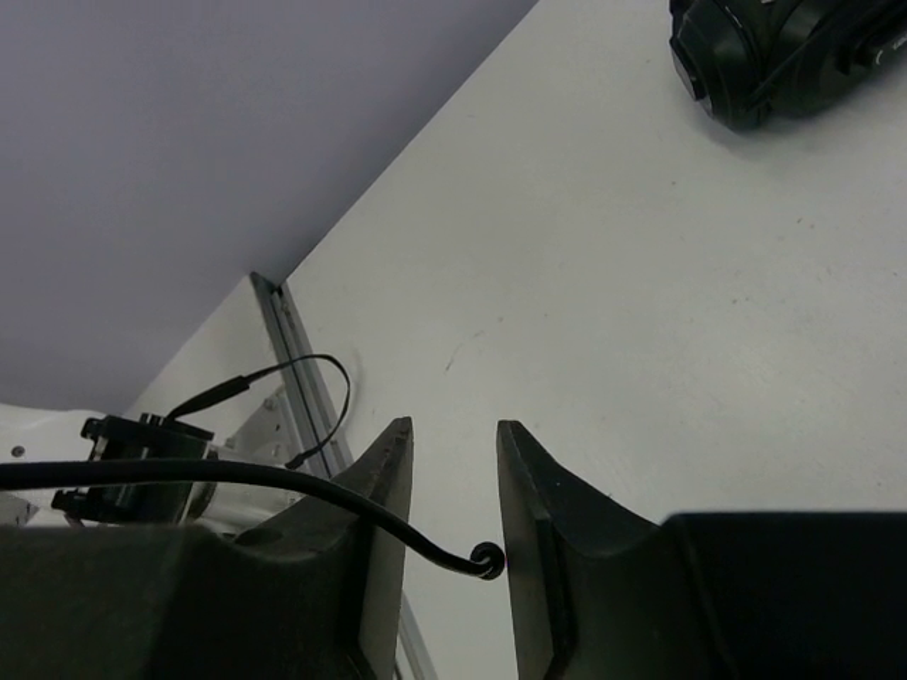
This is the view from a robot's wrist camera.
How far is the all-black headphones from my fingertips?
0.298m
